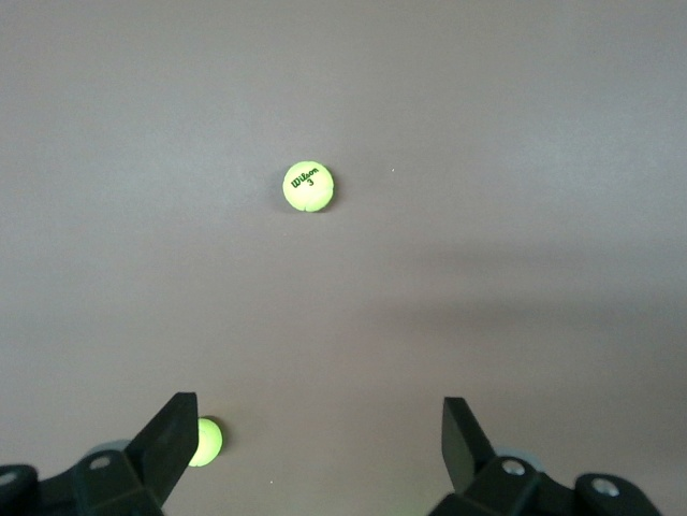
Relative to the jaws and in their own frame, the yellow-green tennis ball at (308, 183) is 0.04 meters left, 0.13 meters up and 0.40 meters forward.
